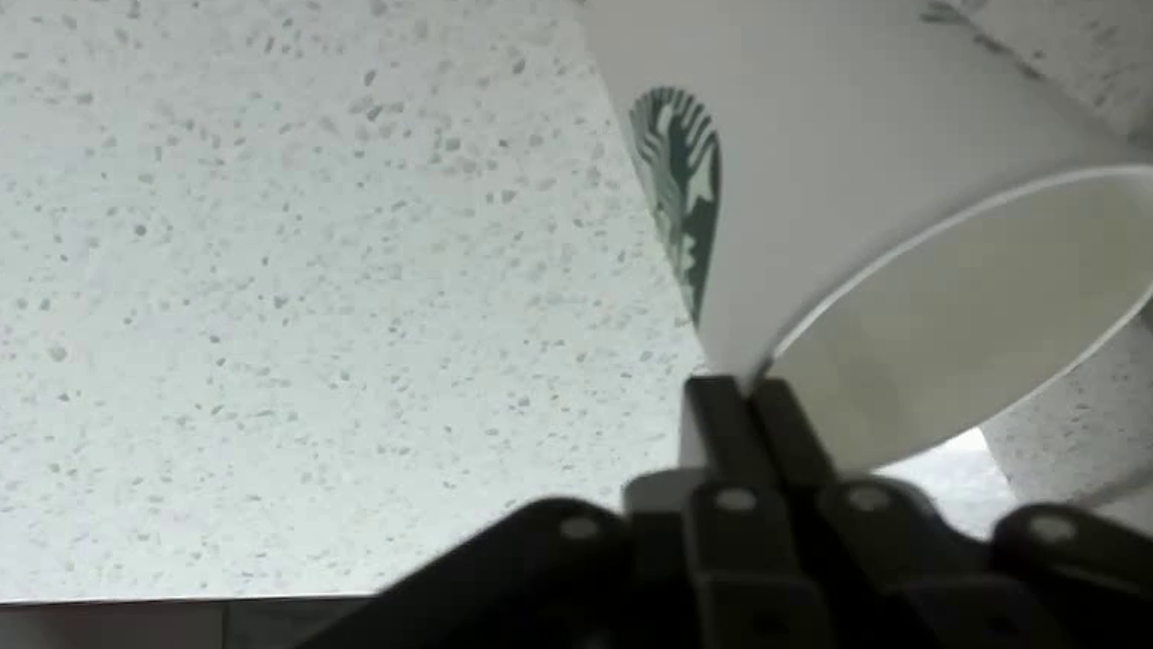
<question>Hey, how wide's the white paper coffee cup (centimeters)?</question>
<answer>The white paper coffee cup: about 6.4 cm.</answer>
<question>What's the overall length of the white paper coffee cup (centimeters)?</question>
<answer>Roughly 11.0 cm.</answer>
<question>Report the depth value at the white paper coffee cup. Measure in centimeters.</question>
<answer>I'd say 15.8 cm.</answer>
